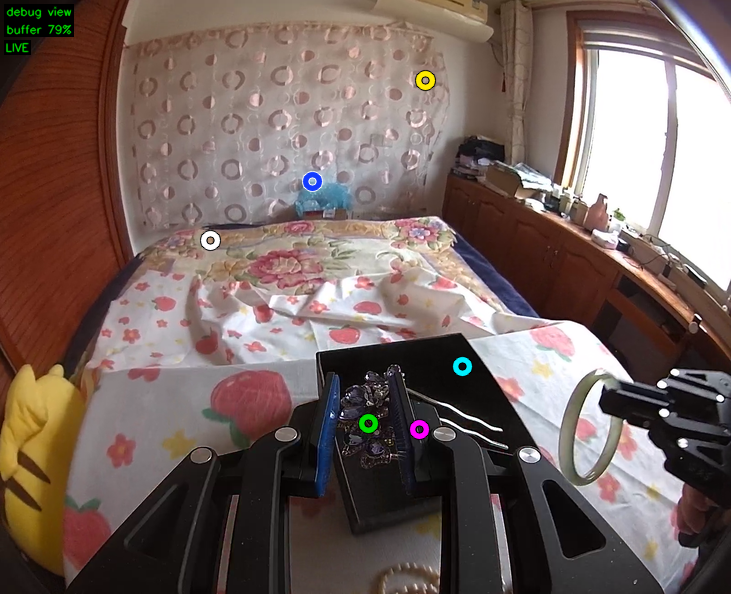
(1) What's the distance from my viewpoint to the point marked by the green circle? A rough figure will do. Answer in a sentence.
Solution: Looking through the camera, the point marked by the green circle is about 0.12 metres away.
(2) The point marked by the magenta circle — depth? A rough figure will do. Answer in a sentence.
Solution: The distance from the camera to the point marked by the magenta circle is 0.08 metres.
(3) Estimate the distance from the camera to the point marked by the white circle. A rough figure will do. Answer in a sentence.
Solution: The point marked by the white circle appears at a camera distance of 1.07 metres.
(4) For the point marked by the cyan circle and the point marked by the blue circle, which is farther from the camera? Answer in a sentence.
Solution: In terms of distance to the camera, between the point marked by the cyan circle and the point marked by the blue circle the larger belongs to the point marked by the blue circle.
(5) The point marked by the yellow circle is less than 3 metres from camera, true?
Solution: yes
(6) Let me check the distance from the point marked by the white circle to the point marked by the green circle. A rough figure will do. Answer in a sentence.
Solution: The 3D distance between the point marked by the white circle and the point marked by the green circle comes to 1.23 metres.
